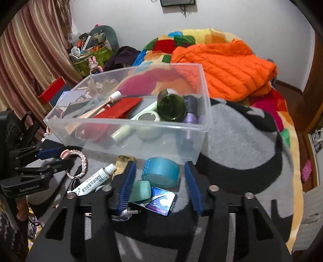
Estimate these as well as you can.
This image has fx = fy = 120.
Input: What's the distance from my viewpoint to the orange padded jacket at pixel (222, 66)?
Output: 35.9 centimetres
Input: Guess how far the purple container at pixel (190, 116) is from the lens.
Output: 17.4 centimetres
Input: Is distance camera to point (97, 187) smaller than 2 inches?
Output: no
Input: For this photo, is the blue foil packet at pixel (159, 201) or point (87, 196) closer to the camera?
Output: point (87, 196)
